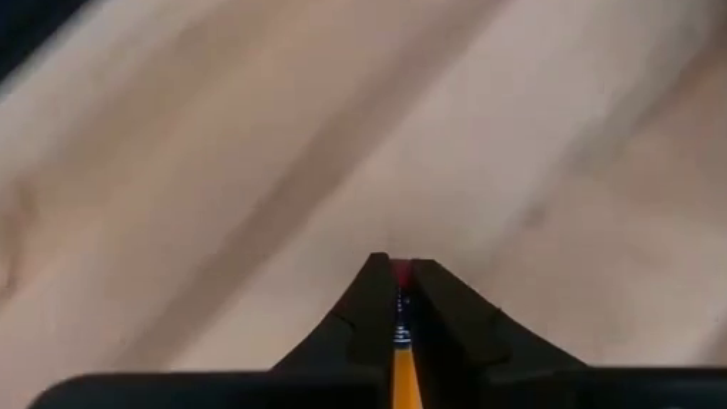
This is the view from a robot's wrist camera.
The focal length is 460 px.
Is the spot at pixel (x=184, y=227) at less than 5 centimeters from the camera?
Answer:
no
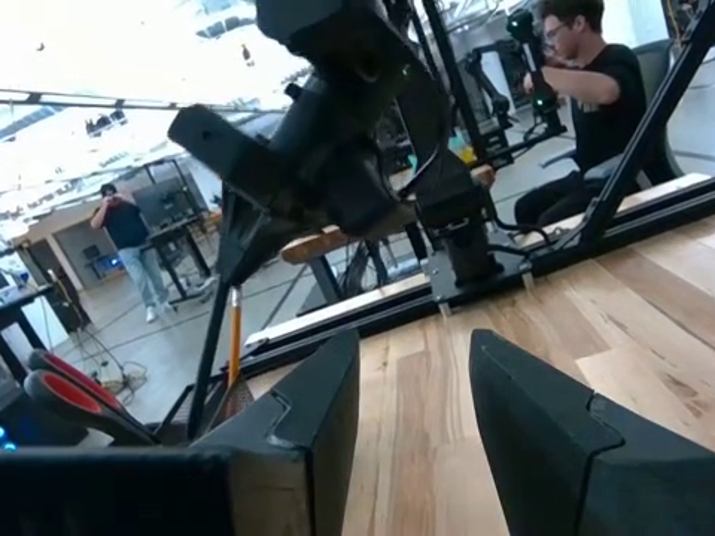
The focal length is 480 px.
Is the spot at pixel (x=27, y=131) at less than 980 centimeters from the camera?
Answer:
yes
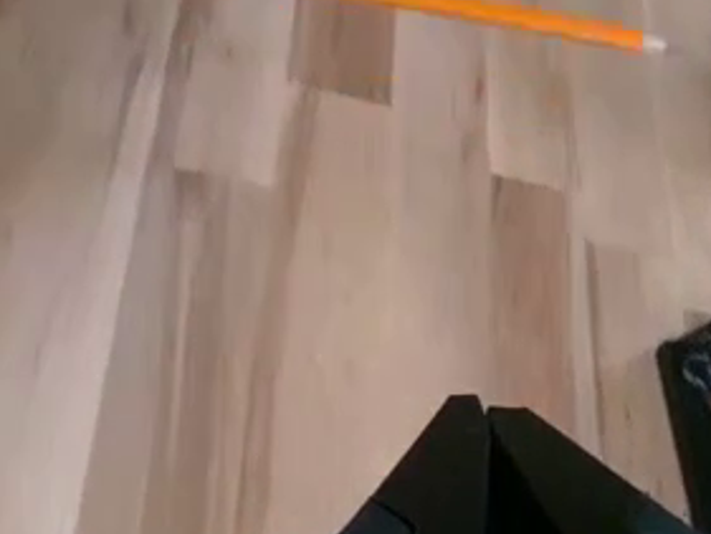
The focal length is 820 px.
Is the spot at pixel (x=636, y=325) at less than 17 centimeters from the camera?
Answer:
no
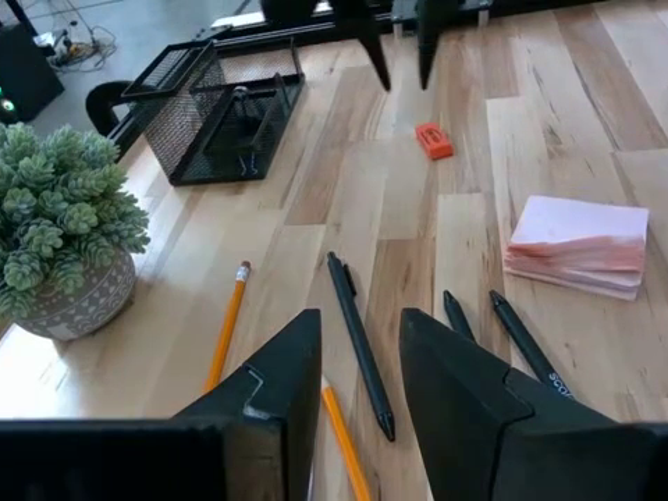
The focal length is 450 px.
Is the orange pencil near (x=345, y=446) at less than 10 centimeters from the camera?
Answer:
no
